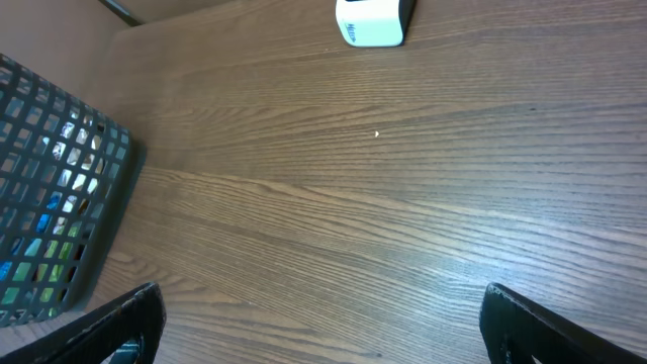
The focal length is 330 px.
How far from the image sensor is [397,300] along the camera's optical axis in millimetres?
339

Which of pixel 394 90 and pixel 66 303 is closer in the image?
pixel 394 90

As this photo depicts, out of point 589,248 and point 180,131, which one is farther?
point 180,131

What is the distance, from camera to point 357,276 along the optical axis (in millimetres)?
368

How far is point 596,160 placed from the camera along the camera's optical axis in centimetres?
29.9

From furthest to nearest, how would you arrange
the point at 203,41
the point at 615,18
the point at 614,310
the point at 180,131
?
the point at 203,41, the point at 180,131, the point at 615,18, the point at 614,310

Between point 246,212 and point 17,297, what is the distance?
36.9 centimetres

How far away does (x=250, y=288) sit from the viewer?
42.9 cm

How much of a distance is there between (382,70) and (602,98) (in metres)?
0.24

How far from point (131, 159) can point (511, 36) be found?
0.64m

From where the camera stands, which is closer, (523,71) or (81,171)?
(523,71)

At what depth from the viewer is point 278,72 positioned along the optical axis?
543 mm

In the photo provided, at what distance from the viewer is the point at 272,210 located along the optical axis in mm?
454

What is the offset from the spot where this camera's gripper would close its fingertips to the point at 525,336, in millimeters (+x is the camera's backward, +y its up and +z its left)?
(20, -1, -47)

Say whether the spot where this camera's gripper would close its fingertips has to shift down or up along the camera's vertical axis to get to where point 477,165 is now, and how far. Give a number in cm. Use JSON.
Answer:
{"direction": "up", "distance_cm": 5.1}

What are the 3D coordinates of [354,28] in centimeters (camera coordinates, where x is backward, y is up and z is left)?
(-44.6, 20.7, -4.6)

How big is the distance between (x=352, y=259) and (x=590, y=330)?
21.7cm

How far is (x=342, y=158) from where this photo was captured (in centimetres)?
42.9

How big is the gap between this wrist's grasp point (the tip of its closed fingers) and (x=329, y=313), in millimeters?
298

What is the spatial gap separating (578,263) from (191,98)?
25.14 inches

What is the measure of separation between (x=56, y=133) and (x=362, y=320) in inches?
20.41

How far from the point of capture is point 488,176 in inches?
13.30

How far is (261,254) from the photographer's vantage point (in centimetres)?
43.9

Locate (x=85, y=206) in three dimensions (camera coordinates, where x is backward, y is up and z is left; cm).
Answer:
(-54.8, -4.4, 39.6)

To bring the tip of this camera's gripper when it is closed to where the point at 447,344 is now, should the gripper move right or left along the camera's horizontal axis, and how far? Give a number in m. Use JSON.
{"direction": "right", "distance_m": 0.120}

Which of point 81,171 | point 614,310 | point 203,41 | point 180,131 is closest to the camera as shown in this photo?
point 614,310

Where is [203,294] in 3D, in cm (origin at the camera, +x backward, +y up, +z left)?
(-46.2, -16.2, 16.5)
